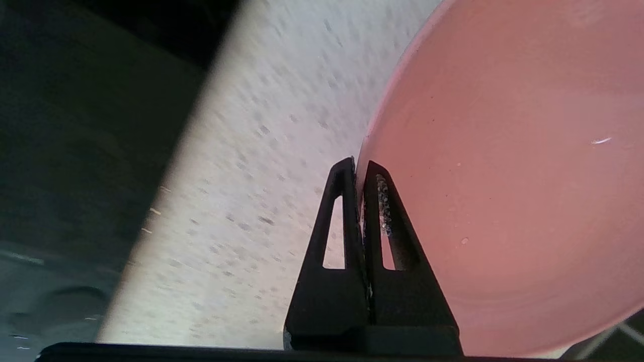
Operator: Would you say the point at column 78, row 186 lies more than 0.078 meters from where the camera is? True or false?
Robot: True.
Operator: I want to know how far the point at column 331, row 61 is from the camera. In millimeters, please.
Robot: 130 millimeters.
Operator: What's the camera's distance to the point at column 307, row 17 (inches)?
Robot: 5 inches.
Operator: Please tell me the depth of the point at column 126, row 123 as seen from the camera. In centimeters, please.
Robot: 12 centimeters.
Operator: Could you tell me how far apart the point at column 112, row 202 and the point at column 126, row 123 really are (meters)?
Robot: 0.03 meters.
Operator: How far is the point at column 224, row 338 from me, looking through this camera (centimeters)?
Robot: 17 centimeters.
